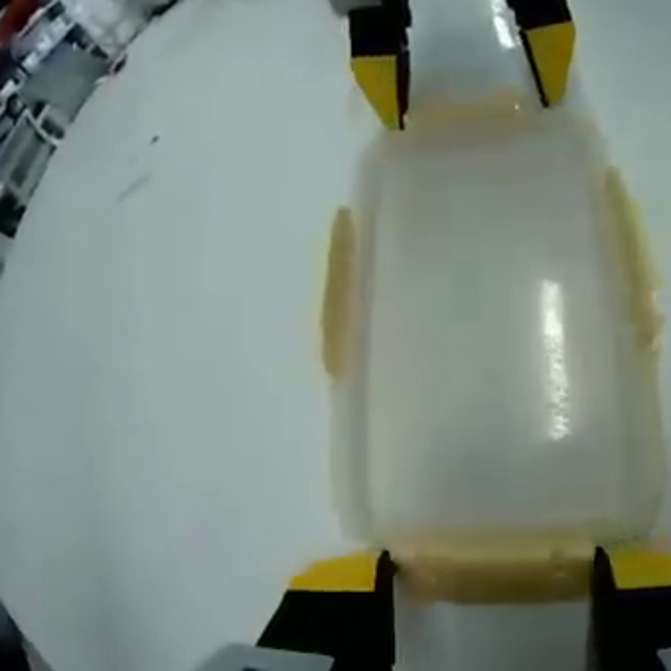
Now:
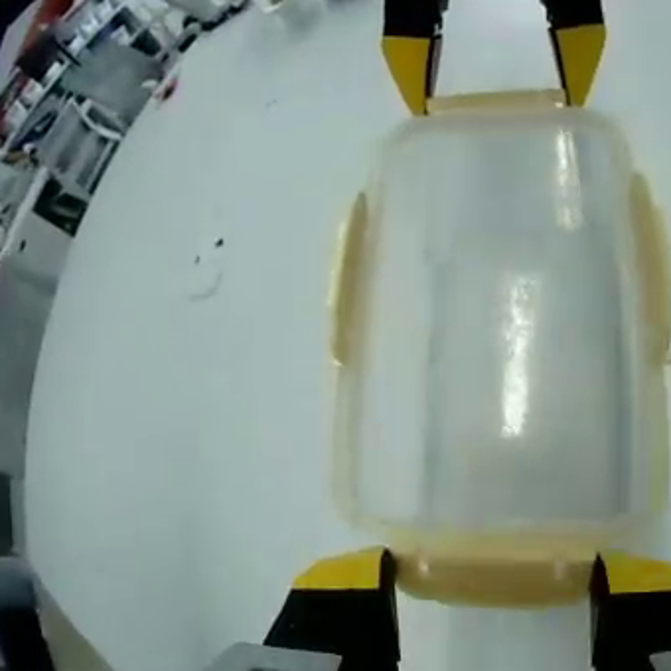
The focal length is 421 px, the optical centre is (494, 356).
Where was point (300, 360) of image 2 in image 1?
[216, 196]
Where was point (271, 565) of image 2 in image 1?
[156, 449]
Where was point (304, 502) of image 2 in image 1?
[198, 347]
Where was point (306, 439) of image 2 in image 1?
[209, 271]
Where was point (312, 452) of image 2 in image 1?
[213, 284]
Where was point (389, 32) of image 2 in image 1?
moved
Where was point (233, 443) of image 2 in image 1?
[135, 309]
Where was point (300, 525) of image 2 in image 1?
[190, 380]
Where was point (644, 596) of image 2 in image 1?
on the gripper
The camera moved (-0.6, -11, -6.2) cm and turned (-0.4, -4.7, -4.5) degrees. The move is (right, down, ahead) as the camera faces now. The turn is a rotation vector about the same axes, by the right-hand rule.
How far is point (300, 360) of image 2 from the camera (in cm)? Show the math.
Same point in image 1: (216, 196)
Lens distortion: too large to triangulate
Depth ≈ 26.7 cm
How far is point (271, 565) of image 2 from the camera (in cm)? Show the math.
Same point in image 1: (156, 449)
Lens distortion: too large to triangulate
Depth ≈ 23.0 cm
